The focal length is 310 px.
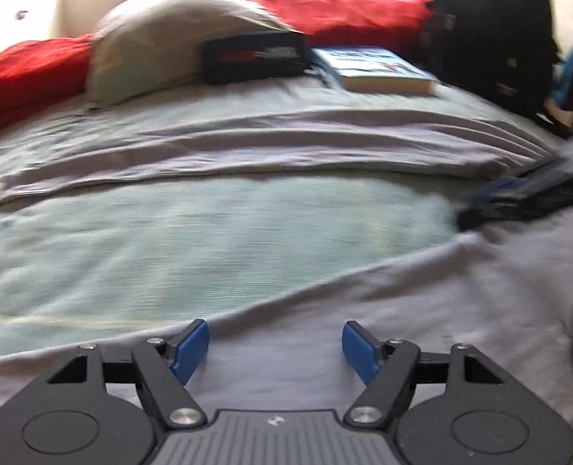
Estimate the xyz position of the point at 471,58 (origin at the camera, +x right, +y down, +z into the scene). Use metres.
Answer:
(0.432, -0.416, 0.539)

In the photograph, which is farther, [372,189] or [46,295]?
[372,189]

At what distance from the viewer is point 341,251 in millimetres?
213

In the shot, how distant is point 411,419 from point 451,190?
0.872 feet

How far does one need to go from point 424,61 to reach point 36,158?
868 millimetres

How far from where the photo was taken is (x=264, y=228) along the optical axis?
0.229 metres

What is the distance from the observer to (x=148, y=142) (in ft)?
1.041

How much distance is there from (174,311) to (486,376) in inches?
6.55

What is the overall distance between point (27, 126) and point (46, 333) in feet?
1.968

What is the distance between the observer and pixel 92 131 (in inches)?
15.50

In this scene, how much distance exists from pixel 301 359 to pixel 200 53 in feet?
1.760

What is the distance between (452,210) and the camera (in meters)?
0.248

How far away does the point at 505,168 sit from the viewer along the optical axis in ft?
0.866

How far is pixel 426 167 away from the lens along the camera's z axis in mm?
276

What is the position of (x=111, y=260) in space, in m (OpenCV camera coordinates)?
(-0.130, 0.019, 0.203)

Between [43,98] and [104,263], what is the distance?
0.680 meters

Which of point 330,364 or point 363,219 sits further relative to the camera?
point 363,219

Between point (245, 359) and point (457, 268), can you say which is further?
point (457, 268)

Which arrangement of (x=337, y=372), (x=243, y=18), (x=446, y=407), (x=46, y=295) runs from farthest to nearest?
(x=243, y=18) → (x=46, y=295) → (x=337, y=372) → (x=446, y=407)

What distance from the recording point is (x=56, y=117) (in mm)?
469

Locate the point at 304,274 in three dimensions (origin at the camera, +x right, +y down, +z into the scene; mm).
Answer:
(12, 27, 198)

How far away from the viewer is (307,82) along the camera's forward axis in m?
0.499

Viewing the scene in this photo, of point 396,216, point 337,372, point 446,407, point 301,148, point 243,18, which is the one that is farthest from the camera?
point 243,18
